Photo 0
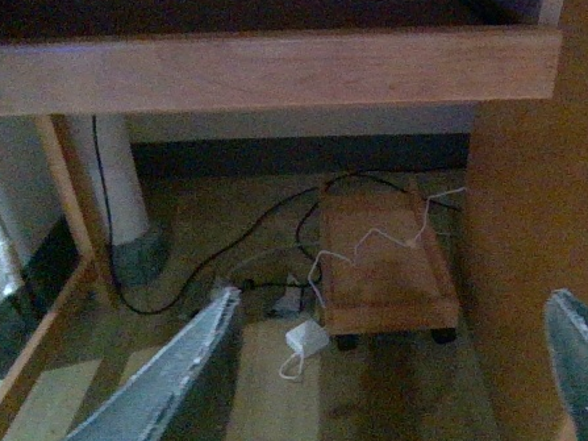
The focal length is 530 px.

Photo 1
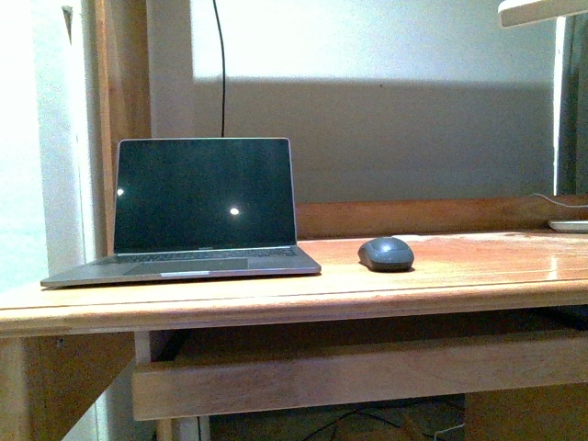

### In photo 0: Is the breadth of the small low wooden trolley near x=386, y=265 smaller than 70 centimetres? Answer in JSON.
{"answer": true}

